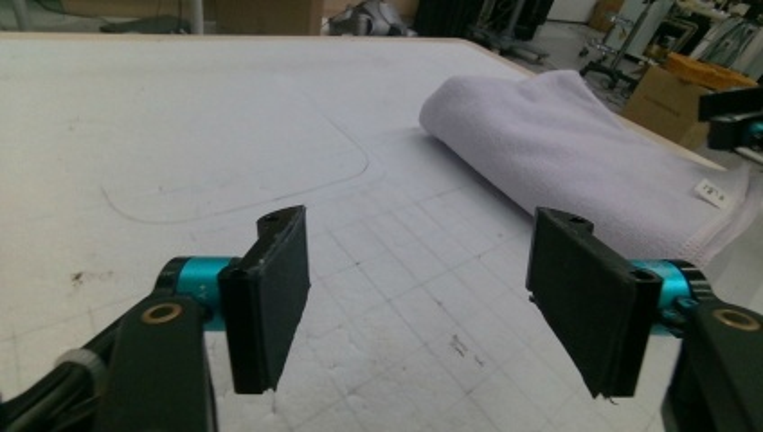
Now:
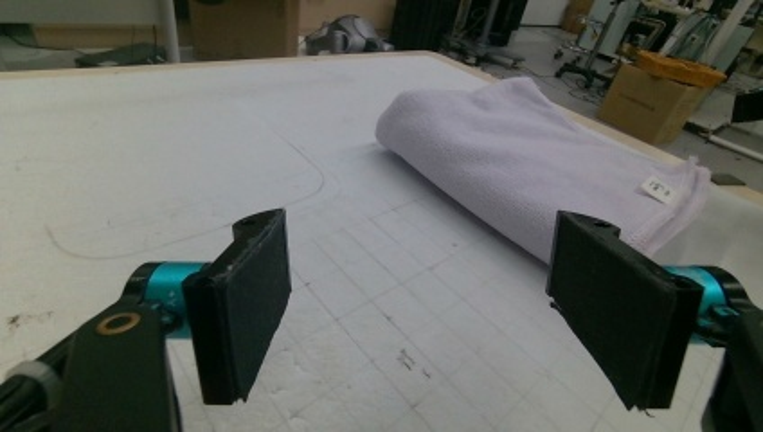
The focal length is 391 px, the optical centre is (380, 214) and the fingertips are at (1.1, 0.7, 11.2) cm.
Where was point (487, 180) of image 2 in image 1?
[538, 172]
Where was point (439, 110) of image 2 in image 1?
[489, 98]
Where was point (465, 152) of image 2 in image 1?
[515, 142]
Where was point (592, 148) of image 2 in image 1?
[640, 147]
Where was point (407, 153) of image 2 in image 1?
[452, 140]
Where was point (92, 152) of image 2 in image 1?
[140, 117]
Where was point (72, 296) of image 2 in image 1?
[131, 257]
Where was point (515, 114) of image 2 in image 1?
[561, 107]
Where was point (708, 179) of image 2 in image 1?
[758, 187]
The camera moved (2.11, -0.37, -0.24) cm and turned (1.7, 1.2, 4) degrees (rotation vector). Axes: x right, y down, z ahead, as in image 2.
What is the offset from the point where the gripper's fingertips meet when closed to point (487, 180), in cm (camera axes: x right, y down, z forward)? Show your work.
Same point in image 1: (538, 172)
Lens distortion: small
Corrected for the turn = (538, 172) rotated by (-1.7, -1.2, -4) degrees = (525, 173)
Parallax in x = 525 - 487 = 38 px
Pixels from centre = 525 - 380 = 145 px
Depth = (focal length × move right - pixels from centre × move ahead) / parallax = (391 × 2.11 - 145 × (-0.24)) / 38 = (825.01 - (-34.8)) / 38 = 859.81 / 38 = 22.6 cm
Right of the camera = (x - centre x) × depth / focal length = (487 - 380) × 22.6 / 391 = 6.2 cm
Down from the camera = (y - centre y) × depth / focal length = (180 - 214) × 22.6 / 391 = -2.0 cm
From the fingertips = (right, down, depth) - fingertips = (6.2, -2.0, 22.6) - (1.1, 0.7, 11.2) = (5.1, -2.7, 11.4) cm
Is that point where the fingertips would close? no
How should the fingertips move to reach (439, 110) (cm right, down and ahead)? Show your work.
Same point in image 1: (489, 98)
Lens distortion: small
Corrected for the turn = (489, 98) rotated by (-1.7, -1.2, -4) degrees = (472, 104)
Parallax in x = 472 - 439 = 33 px
Pixels from centre = 472 - 380 = 92 px
Depth = (focal length × move right - pixels from centre × move ahead) / parallax = (391 × 2.11 - 92 × (-0.24)) / 33 = (825.01 - (-22.08)) / 33 = 847.09 / 33 = 25.7 cm
Right of the camera = (x - centre x) × depth / focal length = (439 - 380) × 25.7 / 391 = 3.9 cm
Down from the camera = (y - centre y) × depth / focal length = (110 - 214) × 25.7 / 391 = -6.8 cm
From the fingertips = (right, down, depth) - fingertips = (3.9, -6.8, 25.7) - (1.1, 0.7, 11.2) = (2.8, -7.5, 14.5) cm
Is that point where the fingertips would close? no
